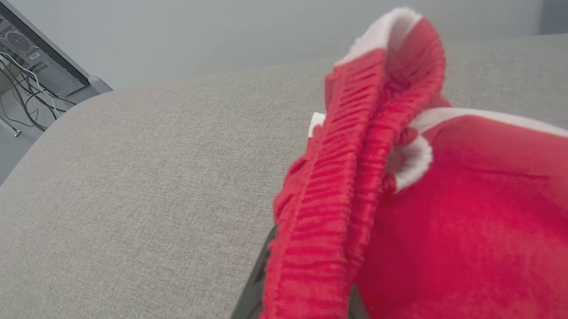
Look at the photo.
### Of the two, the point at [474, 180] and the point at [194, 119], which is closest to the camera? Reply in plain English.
the point at [474, 180]

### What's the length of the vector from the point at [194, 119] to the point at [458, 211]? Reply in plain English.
Around 22.8 centimetres.

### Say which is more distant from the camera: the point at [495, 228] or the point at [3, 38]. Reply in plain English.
The point at [3, 38], by depth.

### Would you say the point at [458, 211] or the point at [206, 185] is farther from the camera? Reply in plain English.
The point at [206, 185].

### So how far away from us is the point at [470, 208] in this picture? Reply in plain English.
Close to 12.4 centimetres.

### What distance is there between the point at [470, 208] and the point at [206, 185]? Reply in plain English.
Best guess: 15.9 centimetres.

